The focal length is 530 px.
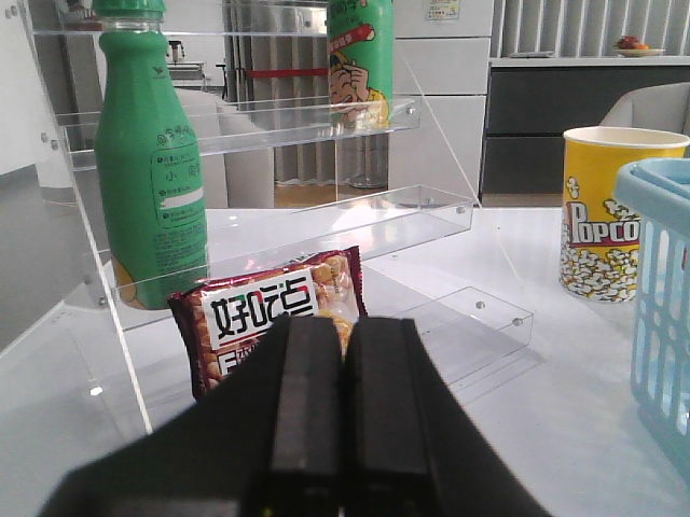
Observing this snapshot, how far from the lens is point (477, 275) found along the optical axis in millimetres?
666

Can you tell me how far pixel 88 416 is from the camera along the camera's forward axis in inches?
16.40

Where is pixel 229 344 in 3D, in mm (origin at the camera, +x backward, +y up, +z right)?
(-335, -69, -74)

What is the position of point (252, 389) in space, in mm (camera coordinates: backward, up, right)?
(-83, -24, -15)

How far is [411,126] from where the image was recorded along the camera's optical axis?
0.551 metres

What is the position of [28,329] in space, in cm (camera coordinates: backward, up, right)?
(-54.7, -9.7, -32.6)

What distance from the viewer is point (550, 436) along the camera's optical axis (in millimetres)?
389

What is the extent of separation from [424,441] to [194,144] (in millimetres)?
315

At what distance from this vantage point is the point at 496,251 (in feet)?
2.441

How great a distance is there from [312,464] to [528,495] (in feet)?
0.091

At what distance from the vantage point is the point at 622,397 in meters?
0.431

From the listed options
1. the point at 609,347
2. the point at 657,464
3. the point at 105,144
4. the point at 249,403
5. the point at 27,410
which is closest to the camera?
the point at 249,403

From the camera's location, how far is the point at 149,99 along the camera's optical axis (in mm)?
331

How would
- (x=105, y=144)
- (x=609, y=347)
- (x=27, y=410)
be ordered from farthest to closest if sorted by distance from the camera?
(x=609, y=347) > (x=27, y=410) > (x=105, y=144)

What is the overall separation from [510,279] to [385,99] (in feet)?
0.926

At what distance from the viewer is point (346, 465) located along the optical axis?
0.244ft

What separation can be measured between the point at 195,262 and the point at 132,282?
43 millimetres

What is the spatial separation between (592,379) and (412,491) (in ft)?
1.464

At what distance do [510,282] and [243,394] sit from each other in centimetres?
60.3

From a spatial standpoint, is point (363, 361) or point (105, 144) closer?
point (363, 361)

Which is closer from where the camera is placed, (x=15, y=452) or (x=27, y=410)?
(x=15, y=452)

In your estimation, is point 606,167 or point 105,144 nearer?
point 105,144

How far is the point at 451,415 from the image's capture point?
8.1 cm
